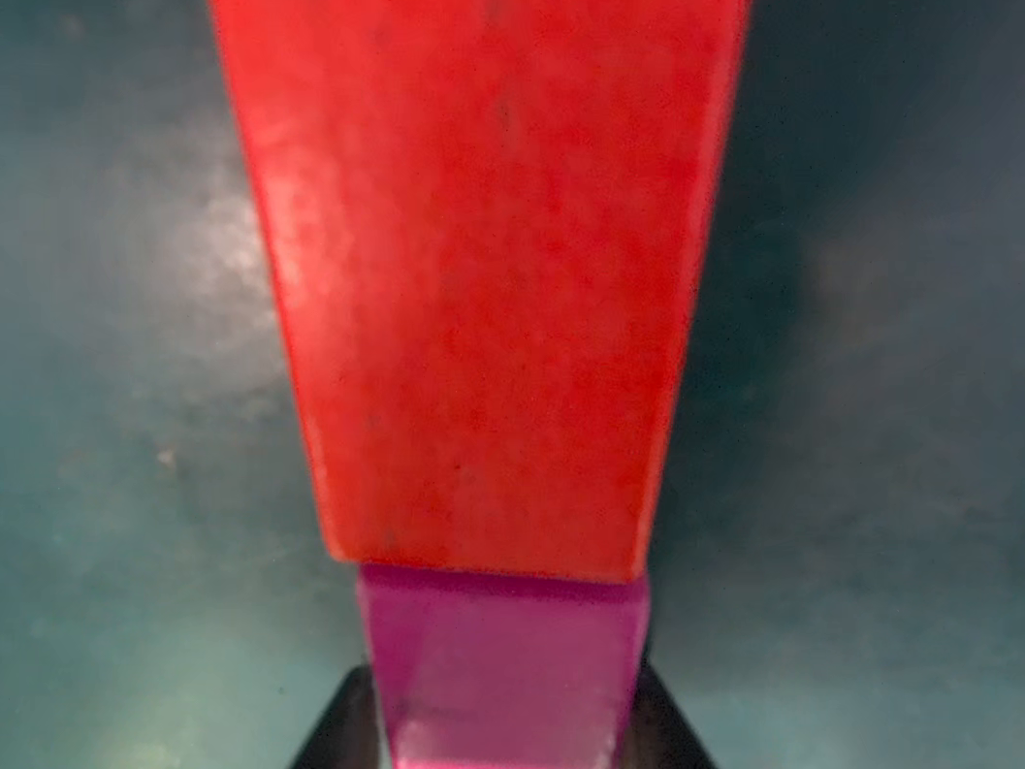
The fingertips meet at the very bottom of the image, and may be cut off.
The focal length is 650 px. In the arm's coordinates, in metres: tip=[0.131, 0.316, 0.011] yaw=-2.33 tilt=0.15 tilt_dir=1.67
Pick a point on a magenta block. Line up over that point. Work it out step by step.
Magenta block: pixel (507, 657)
Spot straight below the gripper: (487, 726)
Error right in the image ~ 0.003 m
Error up in the image ~ 0.025 m
Image right, in the arm's axes = (cos(yaw), sin(yaw)) = (cos(-2.33), sin(-2.33)) = (-0.688, -0.725)
Image up, in the arm's axes = (-sin(yaw), cos(yaw)) = (0.725, -0.688)
Move = error right * image right + error up * image up = 0.003 * (-0.688, -0.725) + 0.025 * (0.725, -0.688) = (0.016, -0.019) m
Goal = tip + move = (0.131, 0.316) + (0.016, -0.019) = (0.147, 0.297) m
Length of the move = sqrt(0.016**2 + (-0.019)**2) = 0.025 m
Lined up to begin with (within 0.02 m)? 0.025 >= 0.02, so no
